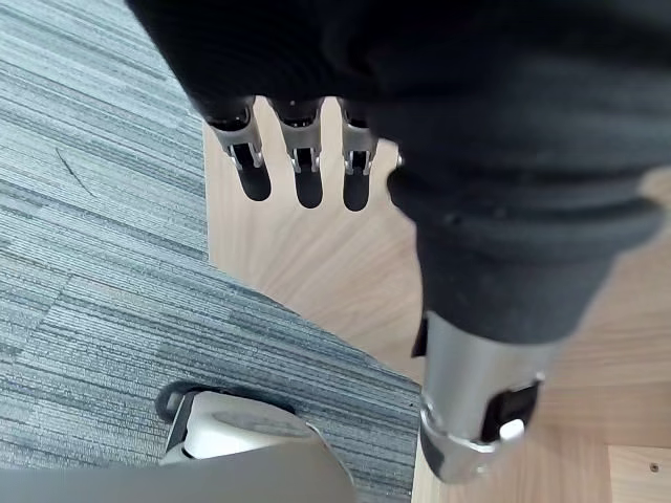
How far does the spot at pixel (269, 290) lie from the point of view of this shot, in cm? 46.2
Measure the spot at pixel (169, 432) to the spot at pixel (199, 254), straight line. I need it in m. 0.265
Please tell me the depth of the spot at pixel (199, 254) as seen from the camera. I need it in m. 0.535
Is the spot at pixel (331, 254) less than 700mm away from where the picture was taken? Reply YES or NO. YES
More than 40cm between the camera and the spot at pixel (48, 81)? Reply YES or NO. YES
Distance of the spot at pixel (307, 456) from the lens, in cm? 17.5
